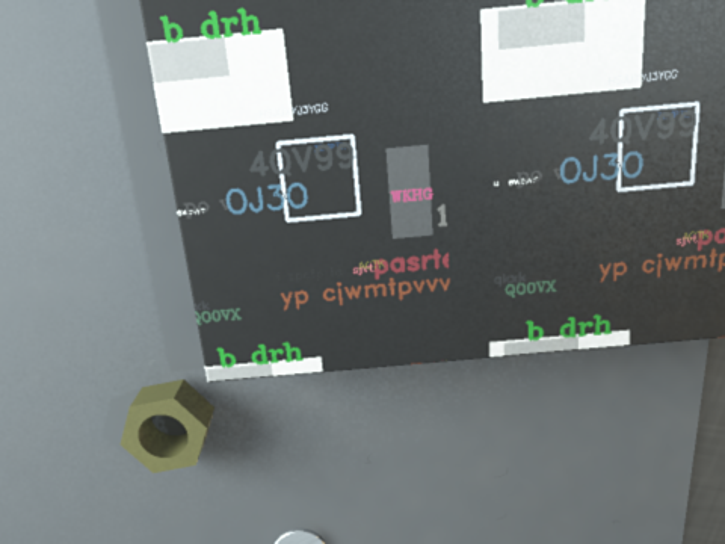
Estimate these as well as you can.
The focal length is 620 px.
Work out how far the spot at x=633, y=290 is from the camera's viewpoint. I need it in centimeters. Roughly is fine.
about 18 cm

How far are the nut near x=157, y=442 and the box near x=494, y=174 from each other? I need it in centimeters. Roughly is fine.
about 14 cm

Find the distance between the box near x=494, y=174 and the camera. I need it in centimeters. Roughly is fine.
about 17 cm

Camera-to-nut near x=157, y=442 range? I need it in centimeters. Roughly is fine.
about 21 cm

distance from camera to the spot at x=429, y=257? I need it in centimeters. Roughly is fine.
about 18 cm

The spot at x=396, y=543 is how far from the camera? I need it in centimeters. Roughly is fine.
about 23 cm

Can you tell how far the spot at x=706, y=508 is from the camera? I need it in centimeters. Roughly is fine.
about 23 cm

